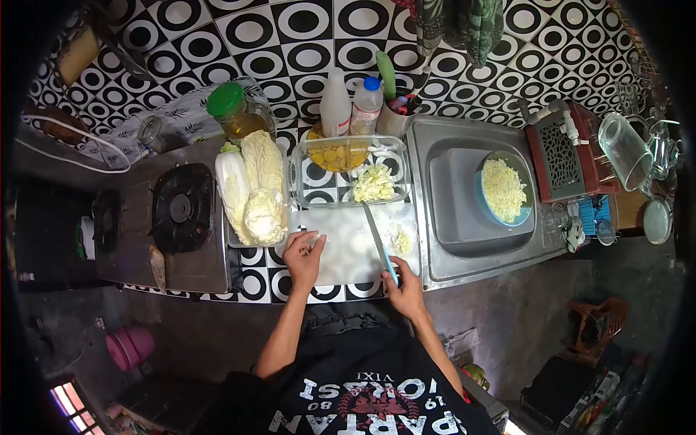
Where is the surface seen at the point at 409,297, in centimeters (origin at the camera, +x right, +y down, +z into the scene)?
(12.0, 15.6, 41.4)

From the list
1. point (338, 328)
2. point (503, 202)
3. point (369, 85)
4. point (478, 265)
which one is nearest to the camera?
point (369, 85)

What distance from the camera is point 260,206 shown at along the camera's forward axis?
397 mm

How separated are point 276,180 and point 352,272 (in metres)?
0.294

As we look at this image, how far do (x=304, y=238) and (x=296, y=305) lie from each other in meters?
0.137

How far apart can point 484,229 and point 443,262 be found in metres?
0.164

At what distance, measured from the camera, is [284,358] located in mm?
349

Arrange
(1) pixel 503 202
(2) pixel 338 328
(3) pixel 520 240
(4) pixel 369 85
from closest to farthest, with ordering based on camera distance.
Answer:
(4) pixel 369 85 → (2) pixel 338 328 → (1) pixel 503 202 → (3) pixel 520 240

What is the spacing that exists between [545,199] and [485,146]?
12.39 inches

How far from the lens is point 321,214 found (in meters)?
0.574

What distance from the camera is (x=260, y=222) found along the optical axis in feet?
1.264

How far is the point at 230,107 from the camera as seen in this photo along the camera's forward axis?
0.346m

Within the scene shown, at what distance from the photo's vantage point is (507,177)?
1.694 ft

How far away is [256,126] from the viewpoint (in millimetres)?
439

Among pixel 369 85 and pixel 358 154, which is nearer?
pixel 369 85

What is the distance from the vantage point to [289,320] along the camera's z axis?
1.284 ft

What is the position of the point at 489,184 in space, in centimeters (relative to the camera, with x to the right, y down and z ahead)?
(37.5, -9.2, 50.6)

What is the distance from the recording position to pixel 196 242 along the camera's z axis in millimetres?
437

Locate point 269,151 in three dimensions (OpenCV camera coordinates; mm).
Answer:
(-167, -139, 432)

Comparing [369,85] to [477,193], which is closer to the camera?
[369,85]

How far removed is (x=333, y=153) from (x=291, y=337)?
0.456m

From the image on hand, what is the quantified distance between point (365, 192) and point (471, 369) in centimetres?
156.1

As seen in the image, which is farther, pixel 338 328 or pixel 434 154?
pixel 434 154
